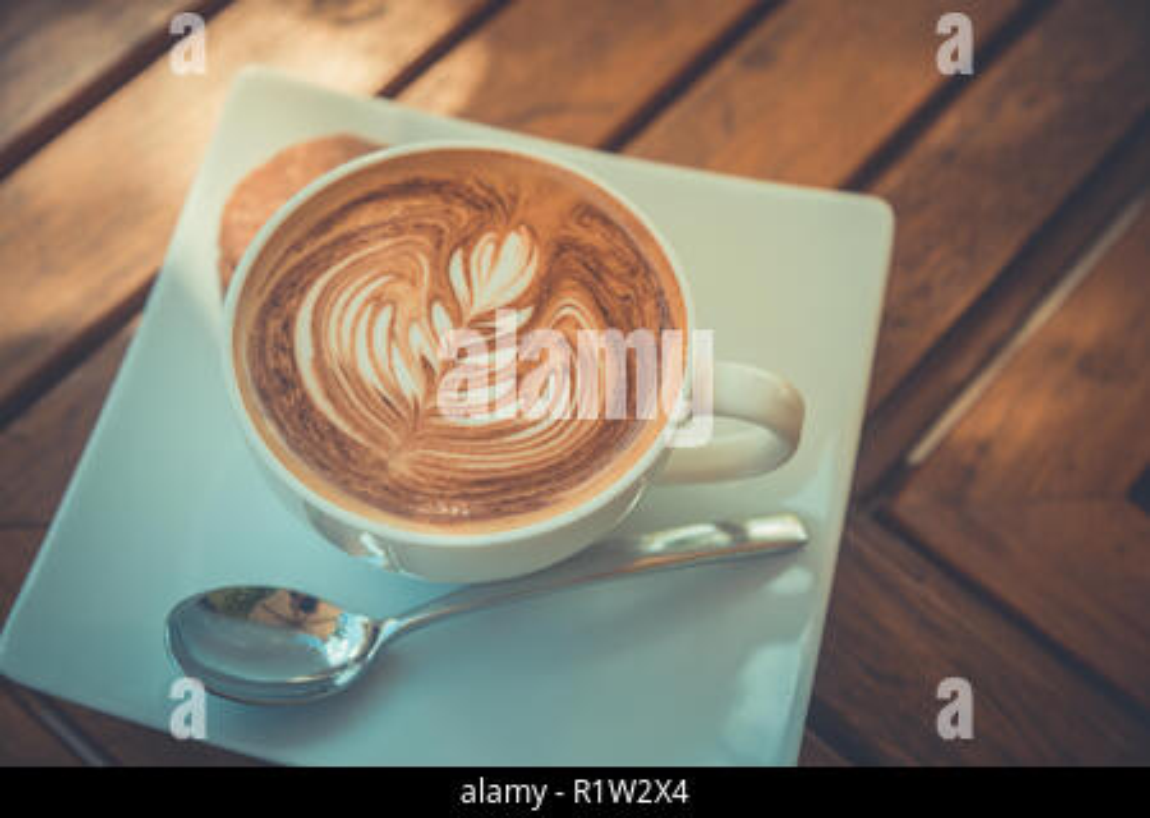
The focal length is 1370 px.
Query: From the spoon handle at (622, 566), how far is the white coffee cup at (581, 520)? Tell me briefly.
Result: Roughly 3.7 centimeters.
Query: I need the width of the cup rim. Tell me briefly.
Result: Approximately 9.1 centimeters.
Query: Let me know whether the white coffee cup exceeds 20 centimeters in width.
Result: No.
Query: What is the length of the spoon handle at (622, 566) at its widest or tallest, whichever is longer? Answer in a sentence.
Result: My estimate is 9.6 centimeters.
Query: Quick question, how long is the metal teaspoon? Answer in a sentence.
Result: It measures roughly 13.9 centimeters.
